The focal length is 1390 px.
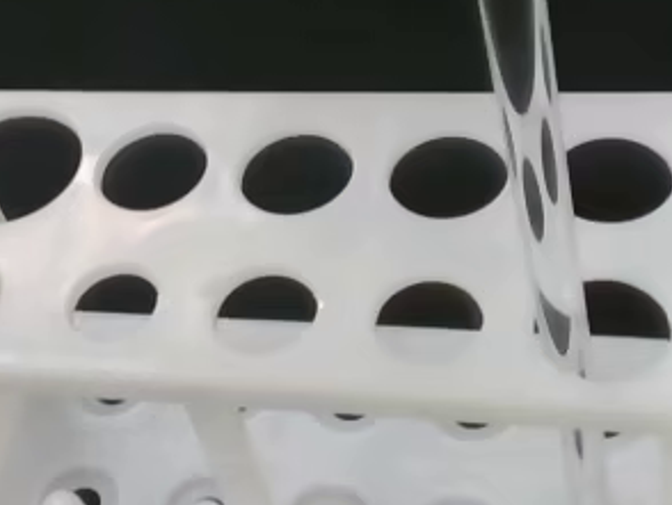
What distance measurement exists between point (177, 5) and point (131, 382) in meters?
0.221

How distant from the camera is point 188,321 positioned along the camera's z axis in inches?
9.50

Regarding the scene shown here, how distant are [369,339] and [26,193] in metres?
0.091

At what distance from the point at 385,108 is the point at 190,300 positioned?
0.180 ft

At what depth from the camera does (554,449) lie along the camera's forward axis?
12.25 inches

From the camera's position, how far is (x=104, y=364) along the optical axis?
0.237 metres

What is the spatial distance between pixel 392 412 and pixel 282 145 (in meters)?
0.063

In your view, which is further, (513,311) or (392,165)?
(392,165)

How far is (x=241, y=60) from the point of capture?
0.414 m

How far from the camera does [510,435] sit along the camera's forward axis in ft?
1.033

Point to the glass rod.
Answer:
(531, 167)

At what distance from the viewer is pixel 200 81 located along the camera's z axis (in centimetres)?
41.0

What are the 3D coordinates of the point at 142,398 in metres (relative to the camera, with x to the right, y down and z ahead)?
(-0.033, 0.025, 0.240)

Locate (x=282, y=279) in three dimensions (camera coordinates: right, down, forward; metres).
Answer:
(-0.010, 0.005, 0.251)

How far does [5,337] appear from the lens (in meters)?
0.244

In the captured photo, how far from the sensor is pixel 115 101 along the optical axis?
11.01 inches

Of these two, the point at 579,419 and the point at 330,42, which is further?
the point at 330,42

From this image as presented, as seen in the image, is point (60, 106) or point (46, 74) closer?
point (60, 106)
